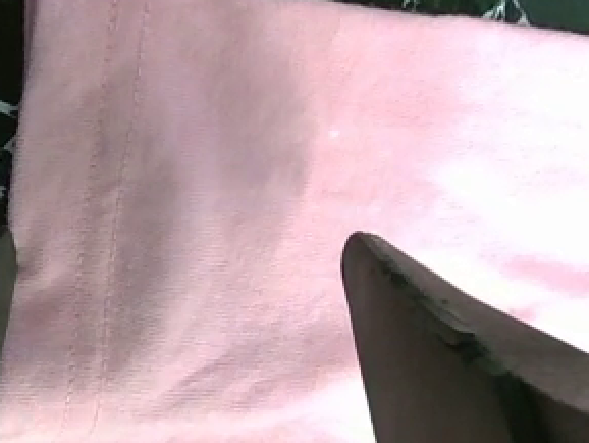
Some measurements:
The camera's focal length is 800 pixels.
Question: If you measured straight from the point at (x=347, y=117) to the point at (x=471, y=290) with a ruler, what would you get?
Answer: around 6.1 centimetres

Question: Can you tell how far the point at (x=19, y=376) is from the camera?
Answer: around 16.1 centimetres

Question: Going by depth from the camera, is the point at (x=510, y=172) the nearer one relative to the point at (x=119, y=343)?
Answer: no

Question: camera to the point at (x=384, y=129) distance pls
Answer: around 17.2 centimetres

Question: Between the point at (x=471, y=290) and the point at (x=347, y=117), which is further from where the shot was taken?
Answer: the point at (x=471, y=290)

Question: If I'm looking through this camera, how far away is the point at (x=143, y=241)?
Answer: around 15.9 centimetres

